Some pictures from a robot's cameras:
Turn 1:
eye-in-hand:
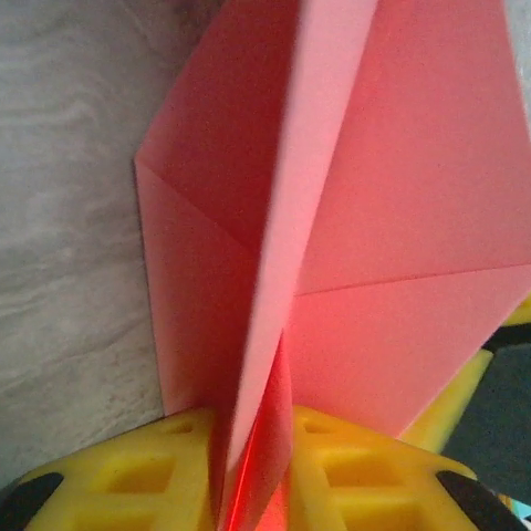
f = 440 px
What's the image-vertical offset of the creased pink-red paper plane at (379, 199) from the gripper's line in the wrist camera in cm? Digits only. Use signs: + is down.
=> -5.2
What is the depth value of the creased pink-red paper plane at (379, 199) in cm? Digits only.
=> 6.8
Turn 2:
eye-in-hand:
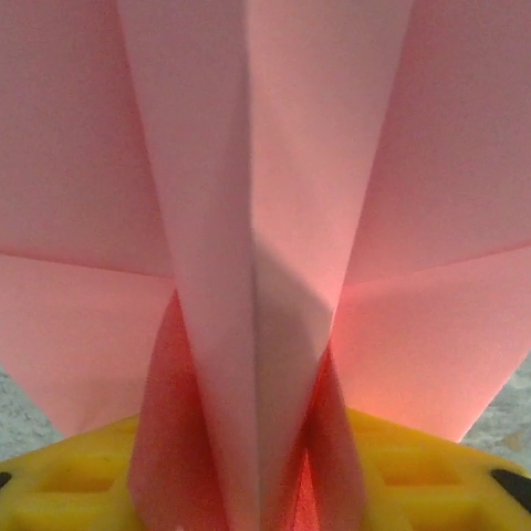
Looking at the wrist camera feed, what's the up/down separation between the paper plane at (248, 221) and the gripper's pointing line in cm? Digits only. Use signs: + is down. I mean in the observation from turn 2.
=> -5.2
